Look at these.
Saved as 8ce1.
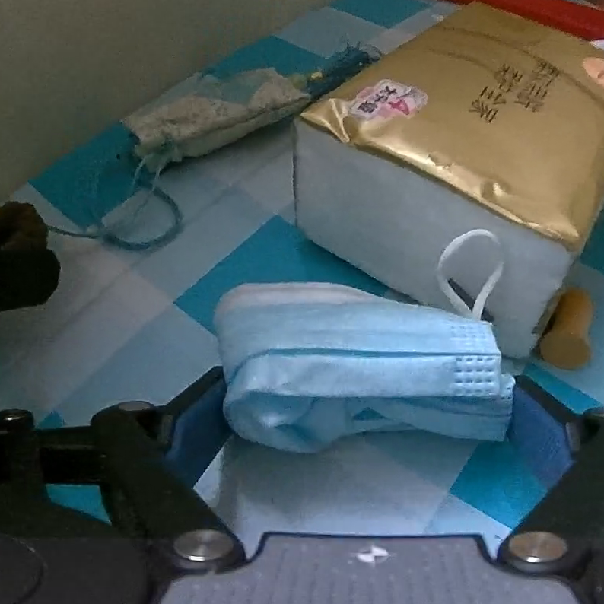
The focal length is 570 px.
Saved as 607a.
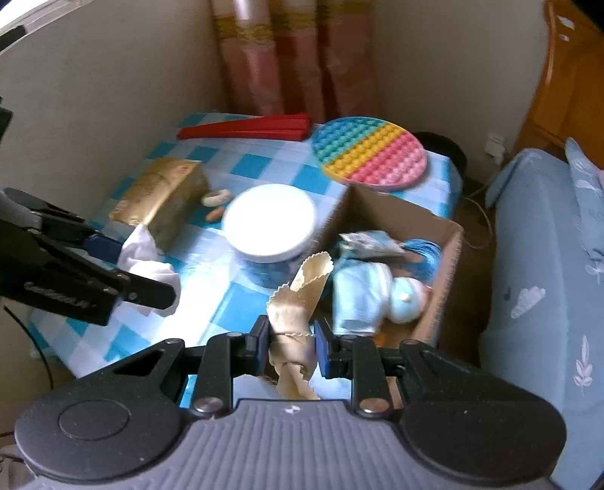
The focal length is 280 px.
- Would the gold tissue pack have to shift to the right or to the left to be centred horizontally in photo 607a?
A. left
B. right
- B
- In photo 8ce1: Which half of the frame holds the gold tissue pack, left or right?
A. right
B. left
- A
